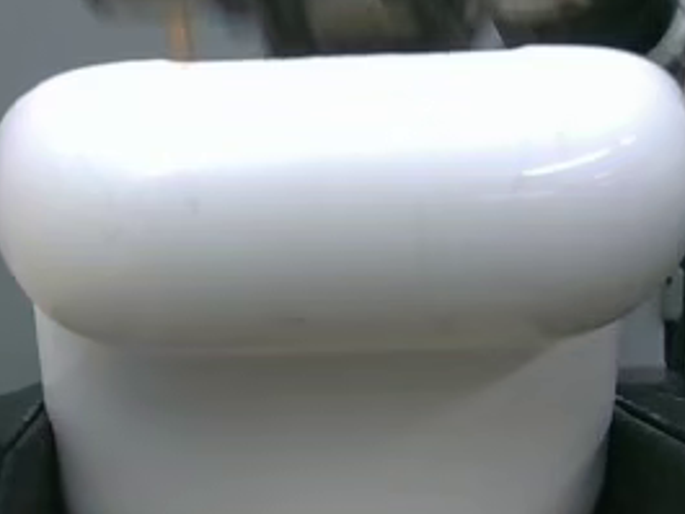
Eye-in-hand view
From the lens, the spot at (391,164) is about 7 cm away.
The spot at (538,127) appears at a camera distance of 7 cm.
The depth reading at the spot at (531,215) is 7 cm.
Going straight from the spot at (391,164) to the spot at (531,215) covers 1 cm.
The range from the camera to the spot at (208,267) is 7 cm.
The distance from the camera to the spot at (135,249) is 7 cm.
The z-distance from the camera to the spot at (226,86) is 7 cm.
